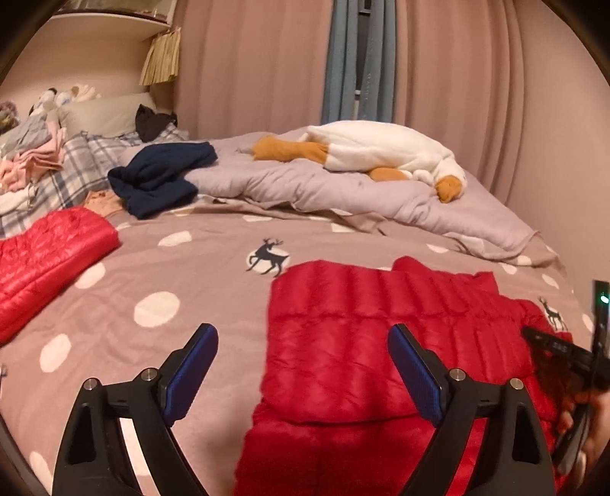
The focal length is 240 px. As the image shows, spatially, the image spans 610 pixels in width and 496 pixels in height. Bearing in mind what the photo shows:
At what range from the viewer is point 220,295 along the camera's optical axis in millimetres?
301

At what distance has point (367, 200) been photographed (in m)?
0.48

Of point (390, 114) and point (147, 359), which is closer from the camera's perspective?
point (147, 359)

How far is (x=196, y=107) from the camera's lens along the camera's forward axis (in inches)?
45.96

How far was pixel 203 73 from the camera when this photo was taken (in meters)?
1.03

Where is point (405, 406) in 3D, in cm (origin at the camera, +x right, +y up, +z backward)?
(7.9, -11.2, -14.7)

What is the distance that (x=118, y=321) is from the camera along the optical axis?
23.1cm

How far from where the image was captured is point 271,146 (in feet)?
2.43

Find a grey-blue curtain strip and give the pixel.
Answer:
[343, 56]

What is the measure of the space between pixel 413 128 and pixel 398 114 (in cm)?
11.2

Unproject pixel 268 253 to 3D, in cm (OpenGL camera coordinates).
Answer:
(-6.0, 1.5, -39.6)

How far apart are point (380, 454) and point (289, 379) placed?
0.314ft

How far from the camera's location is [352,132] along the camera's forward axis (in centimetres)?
63.4

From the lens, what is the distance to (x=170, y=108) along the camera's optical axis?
46.84 inches

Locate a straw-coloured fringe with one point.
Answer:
(162, 56)

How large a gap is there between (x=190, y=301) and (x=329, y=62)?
52.63 inches

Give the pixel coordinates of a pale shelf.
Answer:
(106, 23)

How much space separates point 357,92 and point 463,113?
62.5 centimetres

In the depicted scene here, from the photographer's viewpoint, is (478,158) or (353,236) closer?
(353,236)

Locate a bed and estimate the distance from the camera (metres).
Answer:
(213, 274), 0.336 metres

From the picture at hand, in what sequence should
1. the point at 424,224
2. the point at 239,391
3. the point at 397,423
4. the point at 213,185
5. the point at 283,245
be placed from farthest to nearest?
1. the point at 213,185
2. the point at 424,224
3. the point at 283,245
4. the point at 239,391
5. the point at 397,423
